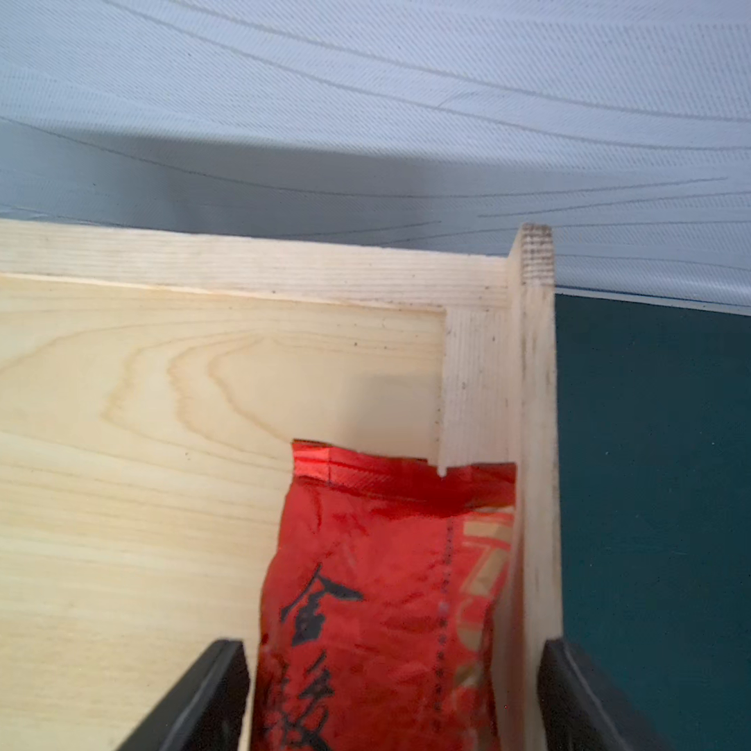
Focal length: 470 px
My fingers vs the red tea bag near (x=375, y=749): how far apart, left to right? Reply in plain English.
The lateral move that lines the hand up with the red tea bag is 0.2 centimeters left.
